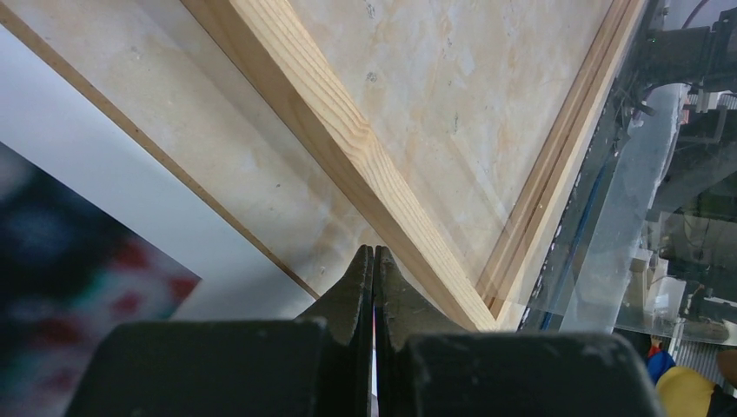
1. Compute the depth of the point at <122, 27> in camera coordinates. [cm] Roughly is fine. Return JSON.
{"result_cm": 9}
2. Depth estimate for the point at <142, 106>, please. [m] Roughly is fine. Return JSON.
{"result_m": 0.09}
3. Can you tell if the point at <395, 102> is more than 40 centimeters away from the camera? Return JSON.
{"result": false}
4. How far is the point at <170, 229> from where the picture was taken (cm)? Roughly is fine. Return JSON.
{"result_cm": 10}
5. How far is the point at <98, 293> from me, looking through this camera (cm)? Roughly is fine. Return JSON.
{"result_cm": 9}
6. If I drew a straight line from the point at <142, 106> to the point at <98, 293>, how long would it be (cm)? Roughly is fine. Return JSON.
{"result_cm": 5}
